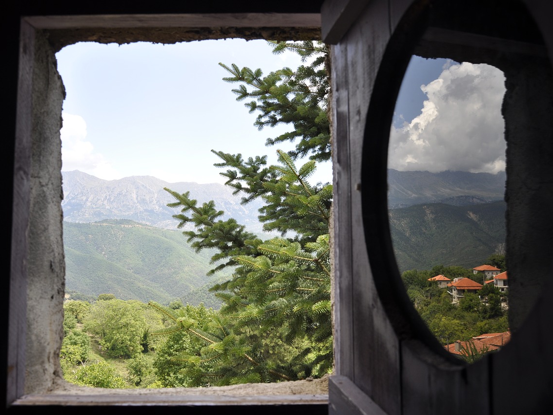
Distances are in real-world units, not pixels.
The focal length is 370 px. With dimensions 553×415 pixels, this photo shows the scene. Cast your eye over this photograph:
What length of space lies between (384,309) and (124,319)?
770 inches

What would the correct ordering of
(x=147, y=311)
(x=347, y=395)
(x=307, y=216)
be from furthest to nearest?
1. (x=147, y=311)
2. (x=307, y=216)
3. (x=347, y=395)

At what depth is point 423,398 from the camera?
0.62 m

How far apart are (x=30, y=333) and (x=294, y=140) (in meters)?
2.70

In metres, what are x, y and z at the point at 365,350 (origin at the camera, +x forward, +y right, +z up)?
(0.87, 0.21, -0.33)

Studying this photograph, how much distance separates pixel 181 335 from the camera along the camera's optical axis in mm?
6953

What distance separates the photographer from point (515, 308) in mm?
1328

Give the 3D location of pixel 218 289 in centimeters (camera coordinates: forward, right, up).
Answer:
(355, -56, -79)

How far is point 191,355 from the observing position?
377 centimetres

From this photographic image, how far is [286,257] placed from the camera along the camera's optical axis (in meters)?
2.63

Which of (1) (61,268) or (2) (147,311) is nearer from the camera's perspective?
(1) (61,268)

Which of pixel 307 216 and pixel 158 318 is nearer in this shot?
pixel 307 216

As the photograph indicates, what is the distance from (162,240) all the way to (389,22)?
1479 inches

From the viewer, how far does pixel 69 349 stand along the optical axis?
1424 cm

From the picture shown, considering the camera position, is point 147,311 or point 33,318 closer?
point 33,318

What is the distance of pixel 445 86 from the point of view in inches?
51.2

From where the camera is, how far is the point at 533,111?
1255 mm

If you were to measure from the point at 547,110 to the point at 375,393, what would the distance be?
3.54 ft

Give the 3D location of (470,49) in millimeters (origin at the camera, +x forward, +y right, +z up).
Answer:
(1256, 644, 526)

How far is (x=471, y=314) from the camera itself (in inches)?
56.7

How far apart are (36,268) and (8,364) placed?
0.33 m

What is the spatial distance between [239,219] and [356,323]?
2587mm

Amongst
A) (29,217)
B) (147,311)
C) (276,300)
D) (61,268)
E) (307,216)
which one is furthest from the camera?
(147,311)
